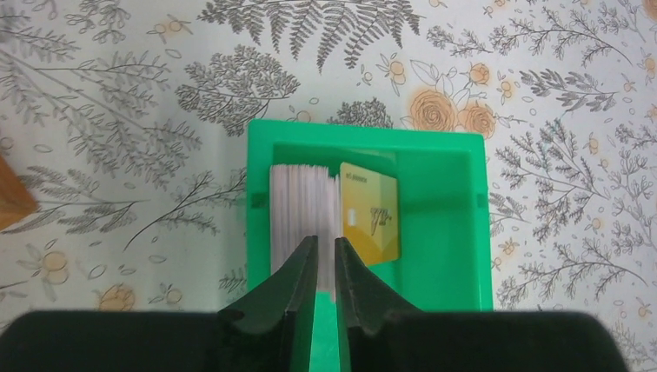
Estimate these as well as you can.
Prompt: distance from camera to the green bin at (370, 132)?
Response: 174mm

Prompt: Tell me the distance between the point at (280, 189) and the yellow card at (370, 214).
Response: 74mm

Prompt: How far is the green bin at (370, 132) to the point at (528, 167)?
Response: 190mm

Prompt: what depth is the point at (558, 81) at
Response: 319mm

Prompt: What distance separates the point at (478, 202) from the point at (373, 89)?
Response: 117mm

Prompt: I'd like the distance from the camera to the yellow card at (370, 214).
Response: 213mm

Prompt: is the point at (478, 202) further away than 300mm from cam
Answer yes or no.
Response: no

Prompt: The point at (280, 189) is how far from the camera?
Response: 155mm

